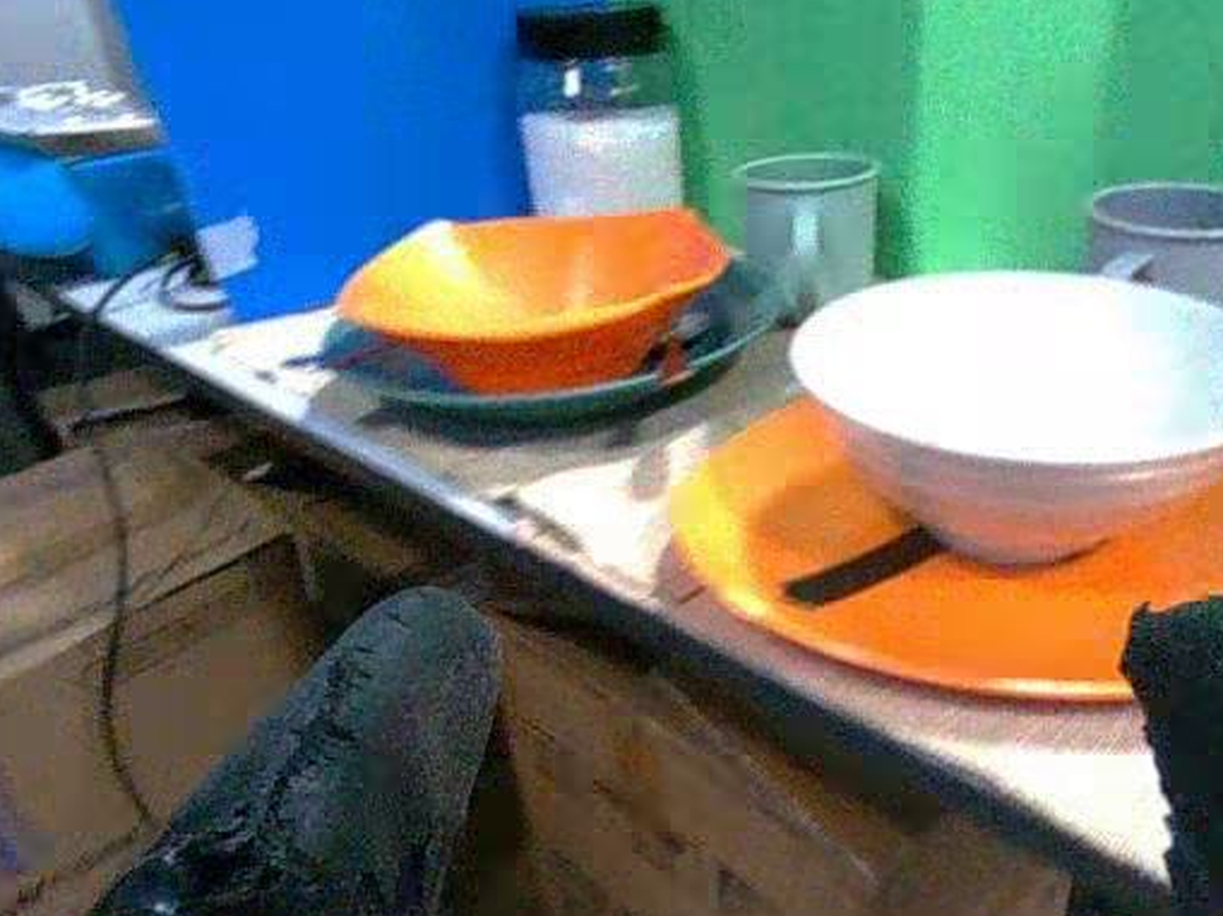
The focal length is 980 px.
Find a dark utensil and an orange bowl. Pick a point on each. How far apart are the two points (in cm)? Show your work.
Dark utensil: pixel (861, 573), depth ~ 33.3 cm
Orange bowl: pixel (520, 304), depth ~ 53.4 cm
Difference in the image plane ~ 21.8 cm
Depth difference = 53.4 - 33.3 = 20.1 cm
Total distance = sqrt(difference in the image plane**2 + depth difference**2) = sqrt(21.8**2 + 20.1**2) = 29.7 cm
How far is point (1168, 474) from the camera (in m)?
0.273
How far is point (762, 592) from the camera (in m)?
0.320
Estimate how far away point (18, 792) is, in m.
0.649
